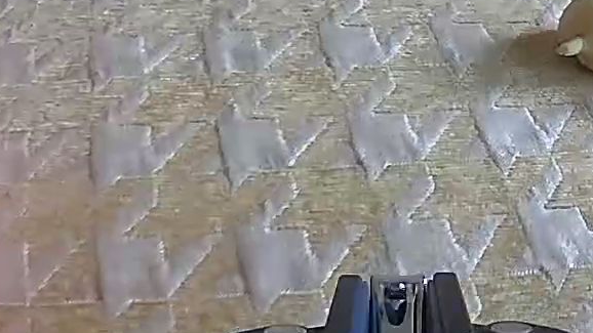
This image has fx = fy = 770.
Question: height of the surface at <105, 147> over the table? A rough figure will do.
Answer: 0 cm

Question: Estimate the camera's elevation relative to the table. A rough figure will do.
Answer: 20 cm

